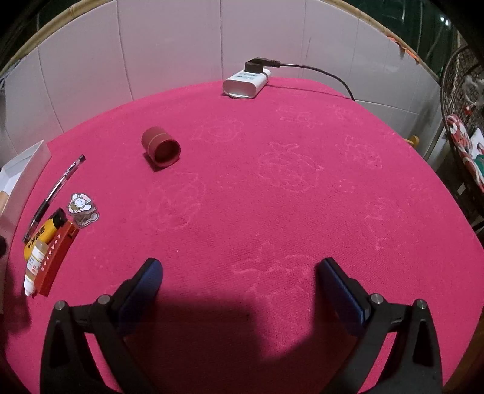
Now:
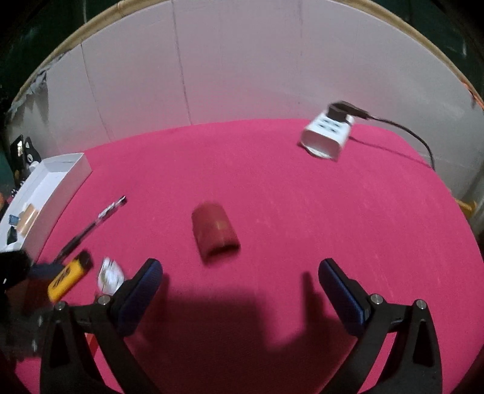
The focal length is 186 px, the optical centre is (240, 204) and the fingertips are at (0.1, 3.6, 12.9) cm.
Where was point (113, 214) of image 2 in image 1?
[75, 171]
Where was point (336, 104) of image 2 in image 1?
[252, 60]
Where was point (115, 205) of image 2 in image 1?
[76, 164]
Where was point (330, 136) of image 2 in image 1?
[246, 81]
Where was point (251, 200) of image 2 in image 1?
[186, 130]
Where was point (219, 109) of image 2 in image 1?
[156, 83]
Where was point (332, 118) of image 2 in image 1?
[250, 71]
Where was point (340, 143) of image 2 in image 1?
[255, 84]
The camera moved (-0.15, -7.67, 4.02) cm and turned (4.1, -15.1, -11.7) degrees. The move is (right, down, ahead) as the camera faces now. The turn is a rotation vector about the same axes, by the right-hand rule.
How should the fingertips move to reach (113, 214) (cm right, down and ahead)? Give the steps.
Same point in image 1: (75, 171)
Lens distortion: too large to triangulate
Estimated depth ~ 18.3 cm
Right of the camera ~ -15.0 cm
Down from the camera ~ 1.2 cm
From the fingertips = (right, down, depth) - fingertips = (-15.0, 1.2, 18.3) - (0.1, 3.6, 12.9) = (-15.1, -2.4, 5.4) cm
If I closed now, would that point be between the fingertips? no
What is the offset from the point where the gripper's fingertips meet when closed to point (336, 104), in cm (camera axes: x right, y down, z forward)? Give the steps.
Same point in image 1: (252, 60)
Lens distortion: too large to triangulate
Estimated depth ~ 21.7 cm
Right of the camera ~ 14.2 cm
Down from the camera ~ -14.6 cm
From the fingertips = (right, down, depth) - fingertips = (14.2, -14.6, 21.7) - (0.1, 3.6, 12.9) = (14.1, -18.2, 8.8) cm
If I closed now, would that point be between the fingertips? no
